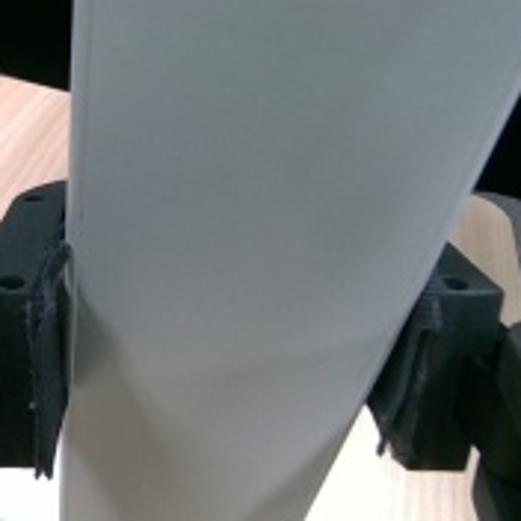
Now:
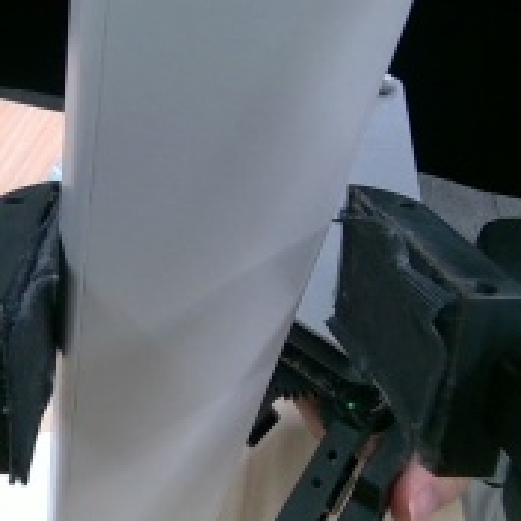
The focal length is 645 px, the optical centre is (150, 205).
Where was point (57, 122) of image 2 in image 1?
hidden
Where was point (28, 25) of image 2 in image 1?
hidden
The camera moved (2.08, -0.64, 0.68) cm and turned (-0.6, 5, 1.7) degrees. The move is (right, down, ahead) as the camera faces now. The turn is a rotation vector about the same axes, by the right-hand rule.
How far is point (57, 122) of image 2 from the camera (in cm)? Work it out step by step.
In image 1: hidden, so can't triangulate
Depth by eye ≈ 50.7 cm
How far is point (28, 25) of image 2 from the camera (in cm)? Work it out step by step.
In image 1: hidden, so can't triangulate
Depth by eye ≈ 119.9 cm
